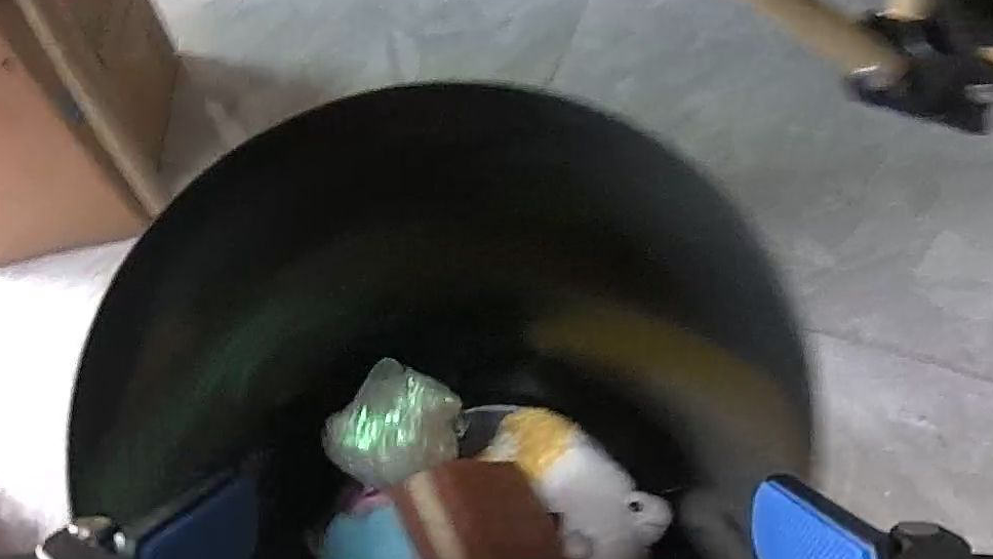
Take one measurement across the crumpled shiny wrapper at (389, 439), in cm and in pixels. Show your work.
Physical size ≈ 6.3 cm
Endpoints: (354, 480), (440, 382)
Size in pixels = √((440 - 354)² + (480 - 382)²) = 130 px
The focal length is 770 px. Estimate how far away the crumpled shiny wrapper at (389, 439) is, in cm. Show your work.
Distance from the camera = focal length · physical size / size in pixels = 770 · 6.3 / 130 = 37.3 cm
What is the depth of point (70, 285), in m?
0.555
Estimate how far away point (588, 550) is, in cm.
35.9
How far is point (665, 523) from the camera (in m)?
0.374
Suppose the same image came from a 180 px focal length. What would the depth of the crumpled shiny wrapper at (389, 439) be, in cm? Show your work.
Distance from the camera = focal length · physical size / size in pixels = 180 · 6.3 / 130 = 8.7 cm
